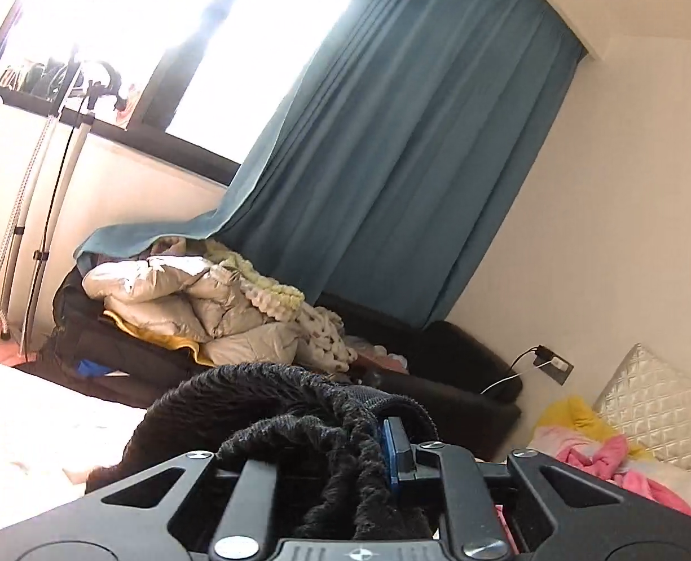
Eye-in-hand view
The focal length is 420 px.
Q1. What distance separates the pale puffer jacket @ (197, 303) from the camera?
A1. Approx. 3.6 ft.

Q2. Where along the depth axis is the surface at (19, 168), counting from the camera?
A2. Approx. 3.7 ft.

Q3. Which one is closer up, the surface at (562, 63) or the surface at (238, 215)?
A3. The surface at (238, 215).

